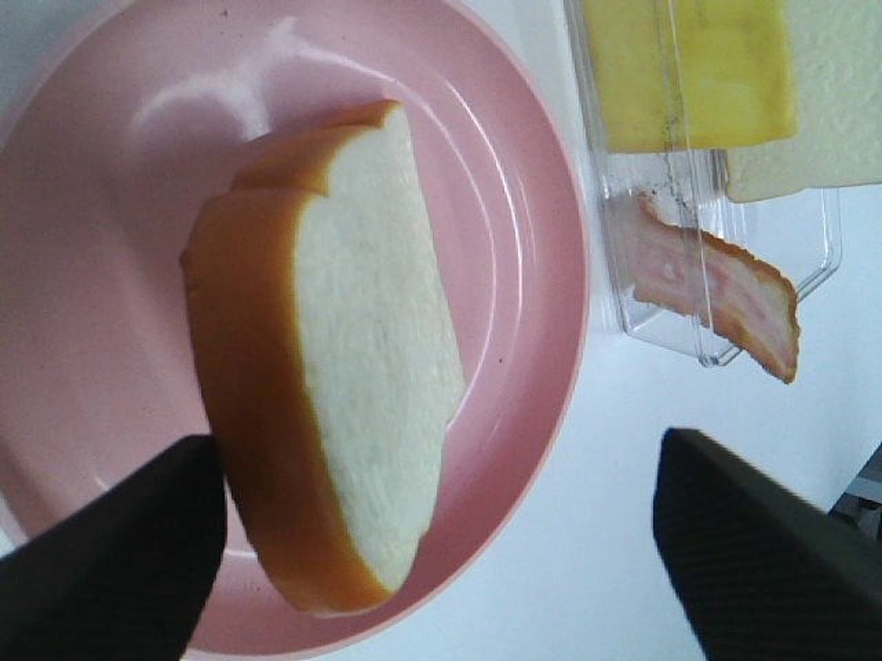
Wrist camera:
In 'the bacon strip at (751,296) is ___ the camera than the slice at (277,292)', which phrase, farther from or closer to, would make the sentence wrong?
Closer to
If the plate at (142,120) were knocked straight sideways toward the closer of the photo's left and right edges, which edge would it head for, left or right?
Left
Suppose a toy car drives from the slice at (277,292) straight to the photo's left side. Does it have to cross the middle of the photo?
No
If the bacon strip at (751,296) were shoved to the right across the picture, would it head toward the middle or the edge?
The edge
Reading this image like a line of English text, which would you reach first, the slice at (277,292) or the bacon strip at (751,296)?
The slice
